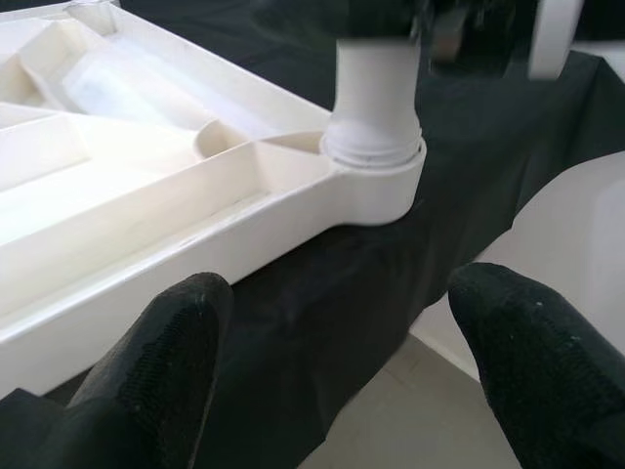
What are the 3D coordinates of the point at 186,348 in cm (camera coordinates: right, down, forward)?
(-2.4, 2.0, 7.2)

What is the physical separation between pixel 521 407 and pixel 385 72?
167 mm

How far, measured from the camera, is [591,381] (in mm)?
61

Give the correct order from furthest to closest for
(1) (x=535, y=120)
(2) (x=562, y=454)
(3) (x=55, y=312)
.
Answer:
(1) (x=535, y=120) → (3) (x=55, y=312) → (2) (x=562, y=454)

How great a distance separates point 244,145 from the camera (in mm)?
231

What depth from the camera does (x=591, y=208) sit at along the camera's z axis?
511mm

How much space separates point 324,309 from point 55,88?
0.956ft

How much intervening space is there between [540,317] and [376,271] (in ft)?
0.502

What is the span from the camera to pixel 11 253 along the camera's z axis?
169 millimetres

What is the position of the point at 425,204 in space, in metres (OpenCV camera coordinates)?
(0.072, -0.020, 0.262)

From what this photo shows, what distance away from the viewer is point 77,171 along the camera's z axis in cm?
26.0

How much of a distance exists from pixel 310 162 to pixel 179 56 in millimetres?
221

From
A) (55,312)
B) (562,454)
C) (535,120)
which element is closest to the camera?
(562,454)

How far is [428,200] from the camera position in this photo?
26.5 cm

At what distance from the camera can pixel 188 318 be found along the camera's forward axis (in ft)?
0.249

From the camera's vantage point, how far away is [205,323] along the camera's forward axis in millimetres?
81

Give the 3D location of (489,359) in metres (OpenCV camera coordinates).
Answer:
(0.036, 0.026, 0.082)

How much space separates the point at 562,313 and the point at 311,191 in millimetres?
156

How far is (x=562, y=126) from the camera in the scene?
0.377 meters

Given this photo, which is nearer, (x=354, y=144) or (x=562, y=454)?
(x=562, y=454)

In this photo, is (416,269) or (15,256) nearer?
(15,256)

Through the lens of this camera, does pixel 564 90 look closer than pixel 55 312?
No

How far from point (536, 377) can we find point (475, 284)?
25 millimetres
